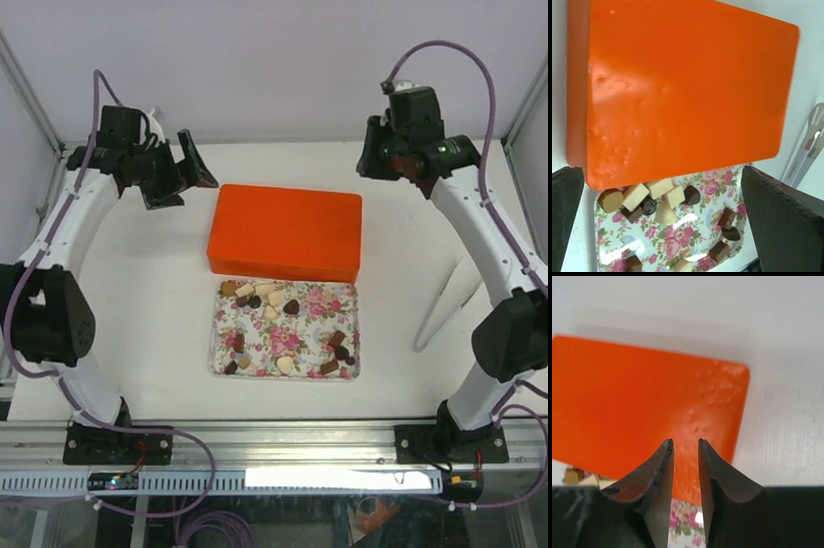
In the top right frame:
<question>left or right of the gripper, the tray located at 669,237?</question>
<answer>right</answer>
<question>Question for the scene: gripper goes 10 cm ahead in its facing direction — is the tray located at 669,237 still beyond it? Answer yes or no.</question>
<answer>No.</answer>
